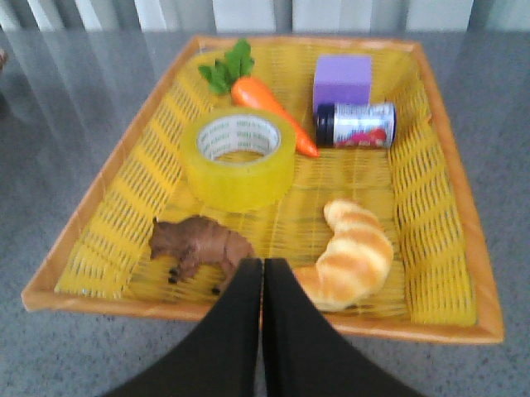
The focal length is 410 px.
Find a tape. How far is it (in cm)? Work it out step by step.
Pixel: (225, 185)
Edge pixels: (181, 159), (294, 159)
Apparent span = 294 - 181 = 113 px
True span: about 10.3 cm
Depth = focal length * true span / apparent span = 410 * 10.3 / 113 = 37.4 cm
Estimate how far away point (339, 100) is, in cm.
43.9
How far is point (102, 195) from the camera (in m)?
0.319
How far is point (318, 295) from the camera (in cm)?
28.7
